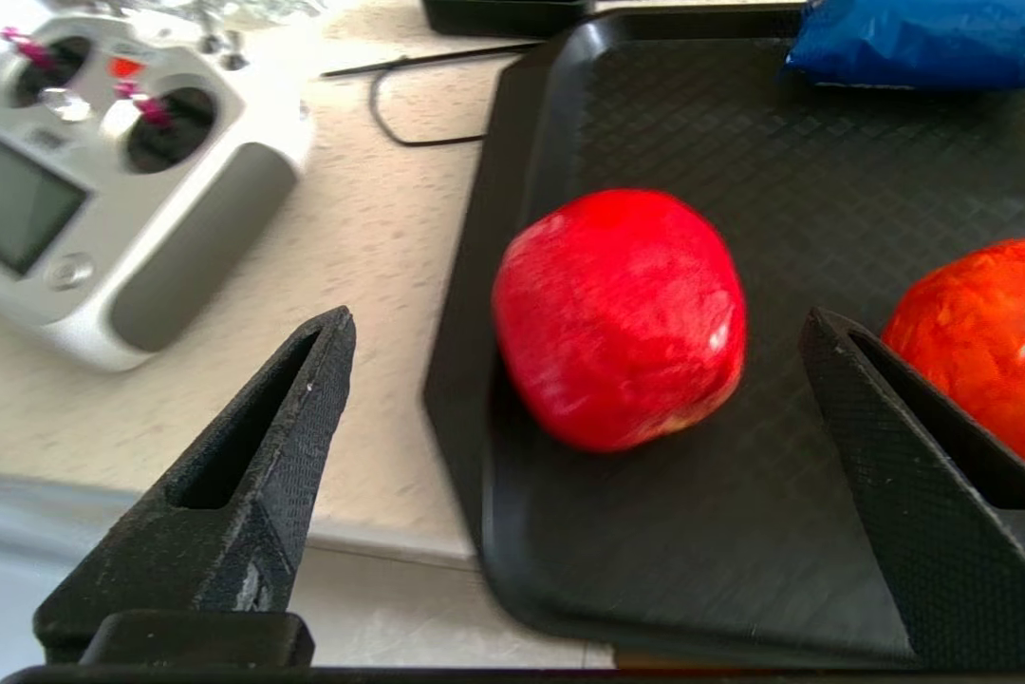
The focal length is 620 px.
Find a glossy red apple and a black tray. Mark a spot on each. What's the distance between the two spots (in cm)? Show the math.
Glossy red apple: pixel (619, 316), depth ≈ 17.9 cm
Black tray: pixel (680, 590), depth ≈ 20.9 cm
Gap across the image ≈ 9.5 cm
Depth gap = 20.9 - 17.9 = 3.0 cm
Straight-line distance = √(gap across the image² + depth gap²) = √(9.5² + 3.0²) = 10.0 cm
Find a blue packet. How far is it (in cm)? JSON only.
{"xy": [931, 43], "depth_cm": 26.2}
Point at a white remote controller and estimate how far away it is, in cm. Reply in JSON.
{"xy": [83, 171], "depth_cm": 27.9}
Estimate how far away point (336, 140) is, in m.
0.349
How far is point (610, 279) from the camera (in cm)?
18.2
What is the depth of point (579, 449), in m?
0.232
